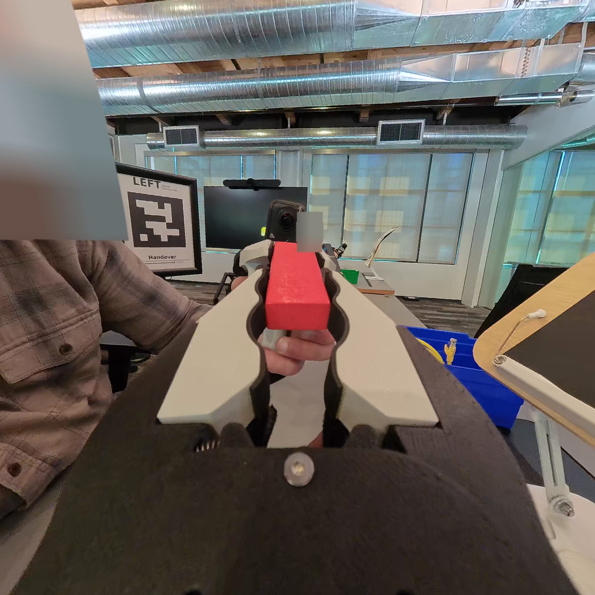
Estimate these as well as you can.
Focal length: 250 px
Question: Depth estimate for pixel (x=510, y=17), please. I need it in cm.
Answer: 195.8cm

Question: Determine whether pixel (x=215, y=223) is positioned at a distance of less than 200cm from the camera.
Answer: no

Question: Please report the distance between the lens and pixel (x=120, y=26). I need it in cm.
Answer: 230.3cm

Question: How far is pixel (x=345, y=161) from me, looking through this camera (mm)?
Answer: 4897mm

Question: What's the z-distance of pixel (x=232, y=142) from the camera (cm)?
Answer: 443.7cm

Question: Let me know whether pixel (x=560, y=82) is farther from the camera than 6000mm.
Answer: no

